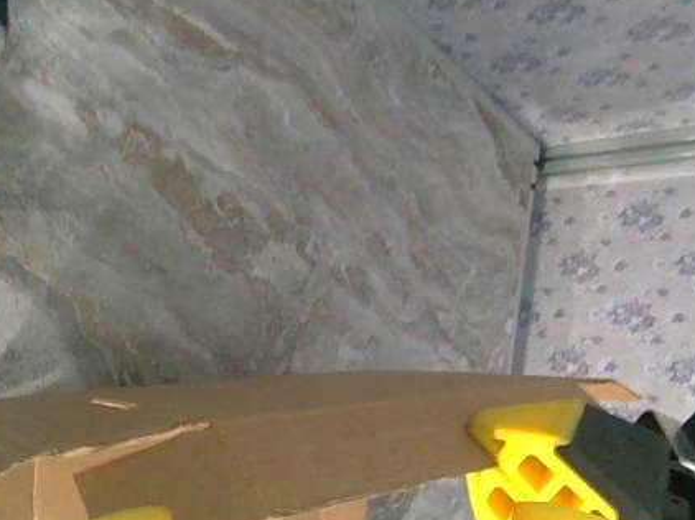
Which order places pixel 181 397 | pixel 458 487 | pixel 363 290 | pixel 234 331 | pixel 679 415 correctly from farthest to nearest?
pixel 679 415 > pixel 458 487 > pixel 363 290 > pixel 234 331 > pixel 181 397

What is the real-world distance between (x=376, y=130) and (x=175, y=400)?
1.218 feet

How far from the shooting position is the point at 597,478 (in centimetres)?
19.1

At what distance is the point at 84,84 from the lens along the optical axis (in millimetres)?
342

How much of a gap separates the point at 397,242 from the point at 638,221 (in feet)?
1.157

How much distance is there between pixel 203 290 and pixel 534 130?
1.695 feet

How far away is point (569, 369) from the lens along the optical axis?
748 mm

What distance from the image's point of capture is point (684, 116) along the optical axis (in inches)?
27.29

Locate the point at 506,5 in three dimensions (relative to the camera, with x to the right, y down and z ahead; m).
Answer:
(0.135, -0.216, 0.566)

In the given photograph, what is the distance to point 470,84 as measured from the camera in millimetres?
645

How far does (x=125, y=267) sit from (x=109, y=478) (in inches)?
8.43

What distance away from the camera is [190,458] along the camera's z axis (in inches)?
6.53

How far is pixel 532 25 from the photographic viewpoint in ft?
1.921

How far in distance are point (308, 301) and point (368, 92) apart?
0.586ft

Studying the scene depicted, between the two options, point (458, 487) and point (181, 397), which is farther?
point (458, 487)

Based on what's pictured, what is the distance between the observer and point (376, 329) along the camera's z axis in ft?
1.726

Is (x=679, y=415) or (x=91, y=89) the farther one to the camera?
(x=679, y=415)

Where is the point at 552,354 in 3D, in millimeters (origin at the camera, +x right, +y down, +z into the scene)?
(243, 113, 766)

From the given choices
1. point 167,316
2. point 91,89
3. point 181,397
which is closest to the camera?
point 181,397

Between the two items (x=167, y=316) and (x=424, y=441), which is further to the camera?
(x=167, y=316)

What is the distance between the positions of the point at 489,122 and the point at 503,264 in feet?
0.484

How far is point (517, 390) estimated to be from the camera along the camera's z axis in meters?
0.263

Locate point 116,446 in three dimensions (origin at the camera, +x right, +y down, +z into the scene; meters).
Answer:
(-0.060, 0.048, 0.162)
